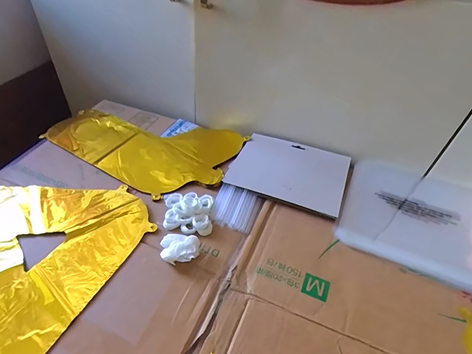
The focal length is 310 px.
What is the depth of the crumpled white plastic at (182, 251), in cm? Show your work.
Edge pixels: (160, 243), (200, 243)
Actual size: about 5.7 cm
Size in the image = 200 - 160 = 40 px
Depth = focal length * actual size / size in the image = 310 * 5.7 / 40 = 44.2 cm
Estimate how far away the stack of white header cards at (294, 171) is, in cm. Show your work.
Edge pixels: (228, 165), (341, 201)
Actual size: about 21.3 cm
Size in the image = sqrt((341 - 228)^2 + (201 - 165)^2) = 119 px
Depth = focal length * actual size / size in the image = 310 * 21.3 / 119 = 55.5 cm
